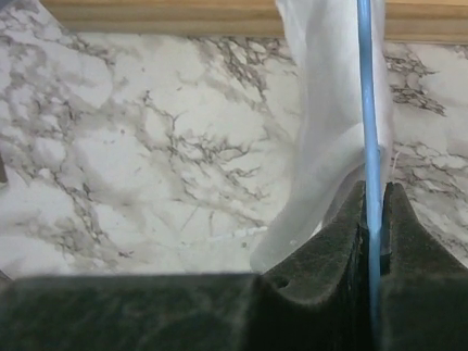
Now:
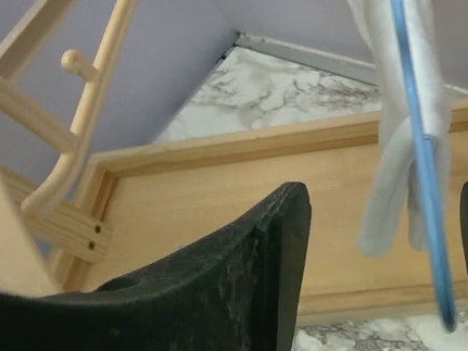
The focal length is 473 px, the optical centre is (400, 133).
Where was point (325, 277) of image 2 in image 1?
hidden
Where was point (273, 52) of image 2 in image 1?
out of view
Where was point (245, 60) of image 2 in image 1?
out of view
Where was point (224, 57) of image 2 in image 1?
out of view
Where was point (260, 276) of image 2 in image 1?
on the gripper
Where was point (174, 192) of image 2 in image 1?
out of view
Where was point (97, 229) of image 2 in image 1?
out of view
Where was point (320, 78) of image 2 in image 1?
out of view
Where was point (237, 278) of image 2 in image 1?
on the gripper
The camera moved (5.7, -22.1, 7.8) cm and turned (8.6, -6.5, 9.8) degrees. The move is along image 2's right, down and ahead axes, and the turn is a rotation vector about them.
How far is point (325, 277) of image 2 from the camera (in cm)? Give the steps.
In image 1: hidden, so can't triangulate
Depth by eye ≈ 52.8 cm
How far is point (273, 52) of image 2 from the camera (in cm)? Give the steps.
In image 1: out of view, so can't triangulate
Depth by eye ≈ 77.3 cm
